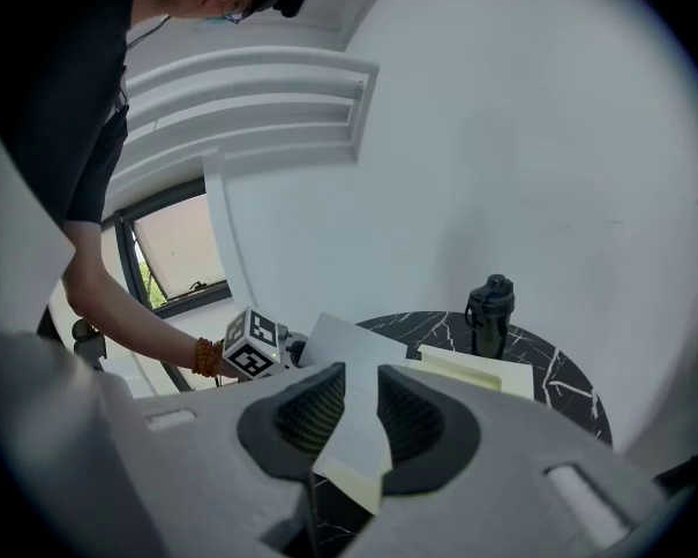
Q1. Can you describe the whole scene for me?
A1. A gripper with two black ridged fingers points toward a round dark table with white veining, which holds some pale papers or folders and a dark bottle. On the left, a person in a dark short-sleeved top reaches toward the table, with a cube bearing black-and-white markers near their hand. Behind them are a plain white wall, ceiling molding and an open window.

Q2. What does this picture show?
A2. A wide-angle view past a gripper's fingers shows a person at a round, dark table with papers and a bottle on it.

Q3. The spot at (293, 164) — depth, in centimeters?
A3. 104.1

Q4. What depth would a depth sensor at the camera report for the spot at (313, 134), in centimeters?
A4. 104.7

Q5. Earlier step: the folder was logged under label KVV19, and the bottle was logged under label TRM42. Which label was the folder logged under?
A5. KVV19

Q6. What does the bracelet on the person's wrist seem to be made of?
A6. Brown or orange beads

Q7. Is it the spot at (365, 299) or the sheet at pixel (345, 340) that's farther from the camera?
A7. spot at (365, 299)

